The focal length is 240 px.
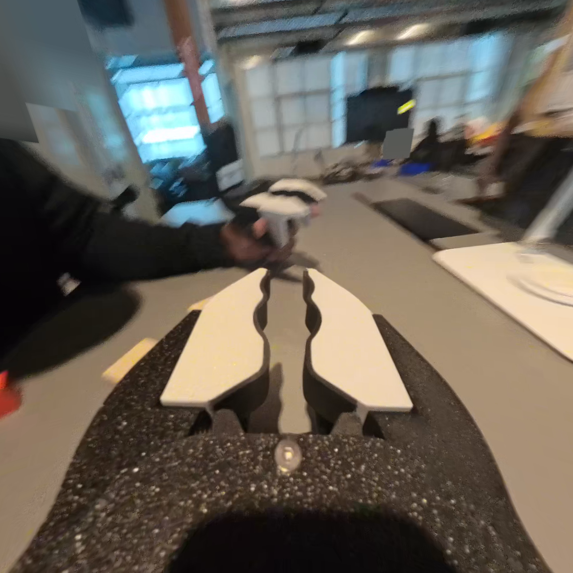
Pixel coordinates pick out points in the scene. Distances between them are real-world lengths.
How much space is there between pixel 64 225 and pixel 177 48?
9.763 ft

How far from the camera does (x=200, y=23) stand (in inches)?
126.17

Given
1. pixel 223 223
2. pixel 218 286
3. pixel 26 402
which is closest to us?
pixel 26 402

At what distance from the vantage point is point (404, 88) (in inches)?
180.61

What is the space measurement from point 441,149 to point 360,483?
185.29 inches

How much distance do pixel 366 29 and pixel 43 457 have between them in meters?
6.367

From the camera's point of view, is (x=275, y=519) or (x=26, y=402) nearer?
(x=275, y=519)

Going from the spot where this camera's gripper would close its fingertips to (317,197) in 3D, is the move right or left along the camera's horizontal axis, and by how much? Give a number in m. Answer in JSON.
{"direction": "right", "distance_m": 0.035}

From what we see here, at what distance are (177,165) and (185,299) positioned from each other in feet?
15.938

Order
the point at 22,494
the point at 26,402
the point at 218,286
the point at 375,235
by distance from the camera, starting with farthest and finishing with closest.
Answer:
the point at 375,235
the point at 218,286
the point at 26,402
the point at 22,494

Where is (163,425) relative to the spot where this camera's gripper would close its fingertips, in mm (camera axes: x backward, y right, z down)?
(86, -28, 43)

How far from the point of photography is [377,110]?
4.730 meters

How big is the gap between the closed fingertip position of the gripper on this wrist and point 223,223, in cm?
28.3

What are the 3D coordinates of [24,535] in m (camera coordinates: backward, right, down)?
(-0.139, -0.152, 0.144)

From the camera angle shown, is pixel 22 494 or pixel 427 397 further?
pixel 22 494

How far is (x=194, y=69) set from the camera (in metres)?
2.355

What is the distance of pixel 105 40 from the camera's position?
3148 millimetres

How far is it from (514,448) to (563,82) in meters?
0.403

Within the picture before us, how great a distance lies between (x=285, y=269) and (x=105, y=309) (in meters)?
0.259

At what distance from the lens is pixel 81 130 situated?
255.8 centimetres

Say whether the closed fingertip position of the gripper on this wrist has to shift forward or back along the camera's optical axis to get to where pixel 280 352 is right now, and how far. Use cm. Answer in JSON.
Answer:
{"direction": "forward", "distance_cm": 9.2}

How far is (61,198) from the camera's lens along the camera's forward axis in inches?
13.33

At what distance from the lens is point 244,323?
86 mm

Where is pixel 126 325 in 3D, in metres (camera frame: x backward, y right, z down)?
(-0.297, -0.198, 0.048)

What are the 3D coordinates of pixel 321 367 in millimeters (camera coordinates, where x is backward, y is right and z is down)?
(-71, 10, 24)

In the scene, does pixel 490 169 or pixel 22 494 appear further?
pixel 490 169

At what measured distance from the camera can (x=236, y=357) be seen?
0.074m
